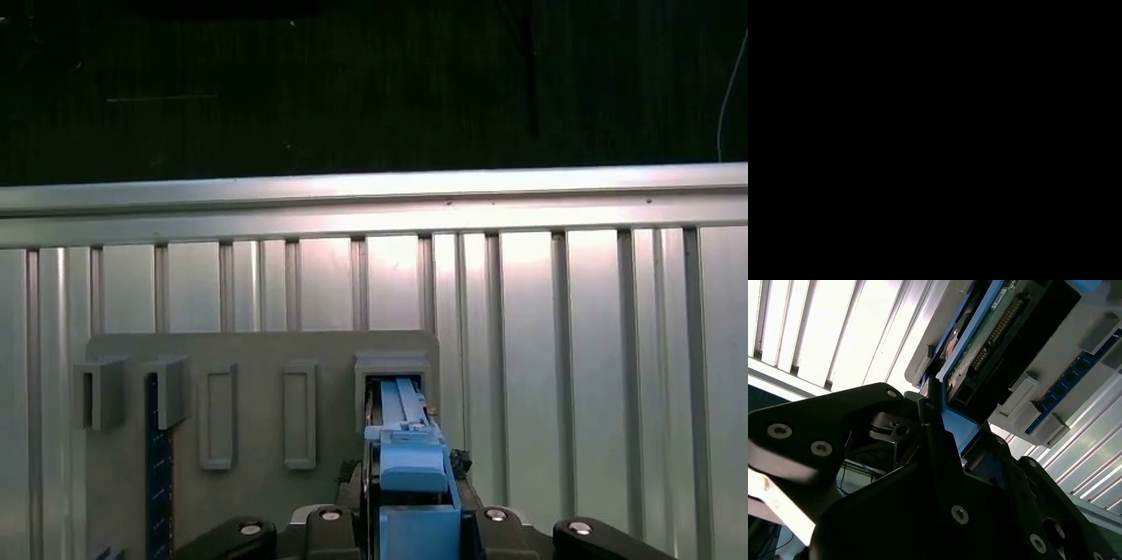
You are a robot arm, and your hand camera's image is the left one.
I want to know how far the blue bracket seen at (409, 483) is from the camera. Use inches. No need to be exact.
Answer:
5 in
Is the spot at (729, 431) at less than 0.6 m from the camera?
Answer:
yes
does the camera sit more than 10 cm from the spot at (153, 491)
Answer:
yes
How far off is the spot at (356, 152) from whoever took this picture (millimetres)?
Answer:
1074 mm
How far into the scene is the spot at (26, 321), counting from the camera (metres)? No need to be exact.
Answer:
0.27 m
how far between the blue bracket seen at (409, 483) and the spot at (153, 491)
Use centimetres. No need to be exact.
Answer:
18 cm
